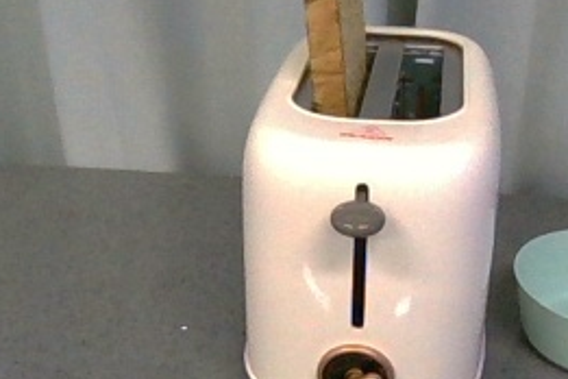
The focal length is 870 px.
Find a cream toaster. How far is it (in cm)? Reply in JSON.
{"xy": [373, 205], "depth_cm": 38.4}
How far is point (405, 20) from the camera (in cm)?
68.0
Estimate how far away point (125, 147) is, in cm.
76.0
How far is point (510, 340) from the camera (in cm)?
55.3
